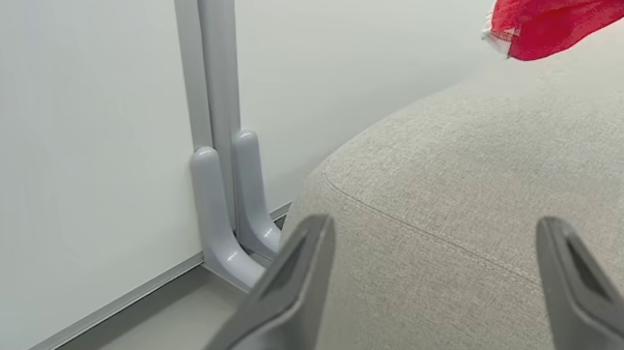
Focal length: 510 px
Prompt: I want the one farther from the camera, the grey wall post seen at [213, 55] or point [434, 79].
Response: Point [434, 79]

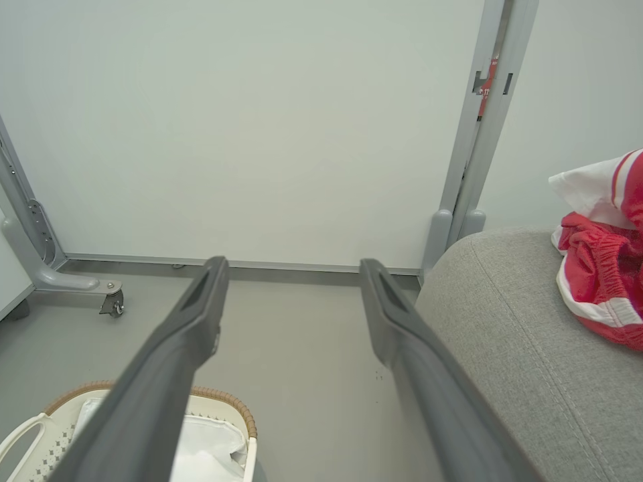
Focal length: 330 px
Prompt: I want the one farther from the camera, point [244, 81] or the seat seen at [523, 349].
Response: Point [244, 81]

